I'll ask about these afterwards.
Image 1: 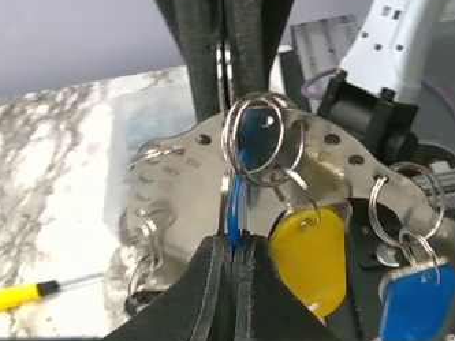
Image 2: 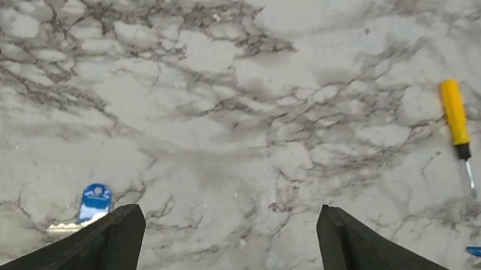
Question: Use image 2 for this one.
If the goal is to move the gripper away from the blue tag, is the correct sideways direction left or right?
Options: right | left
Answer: right

